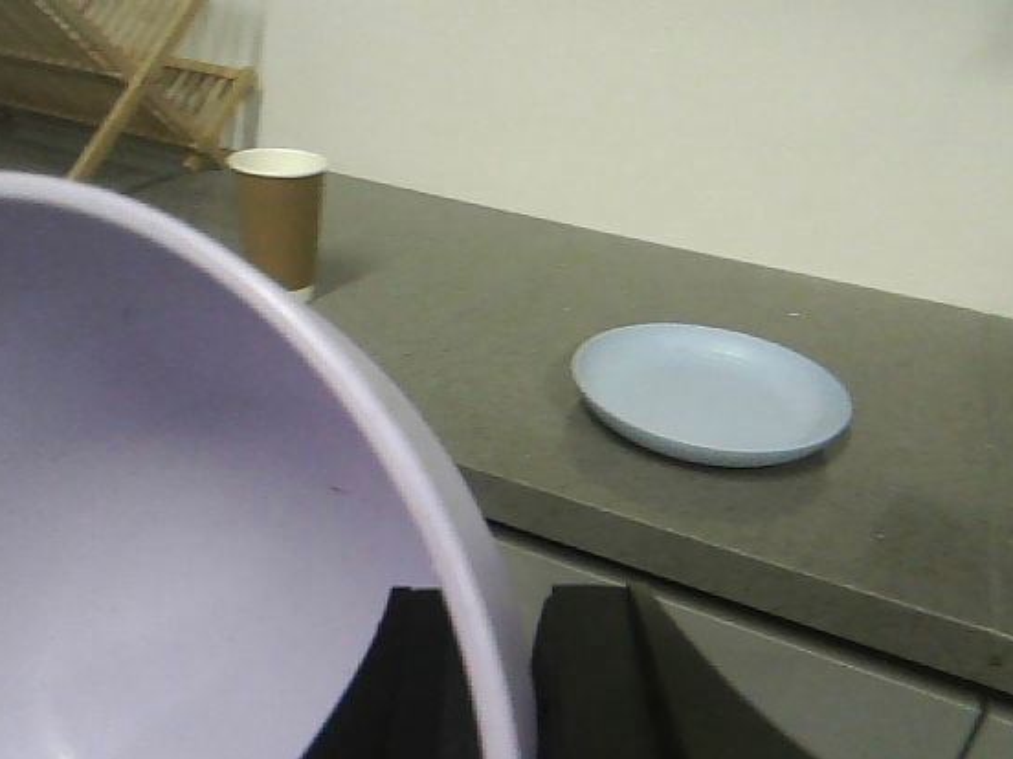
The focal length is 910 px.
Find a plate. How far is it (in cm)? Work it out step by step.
Location: (707, 395)
Endpoints: (572, 373), (849, 419)
Size in the image = sqrt((849 - 572)^2 + (419 - 373)^2) = 281 px
Physical size: about 21.9 cm
Depth = focal length * physical size / size in the image = 910 * 21.9 / 281 = 70.9 cm
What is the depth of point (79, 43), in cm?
105.4
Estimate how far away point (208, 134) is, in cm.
123.9
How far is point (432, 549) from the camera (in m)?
0.084
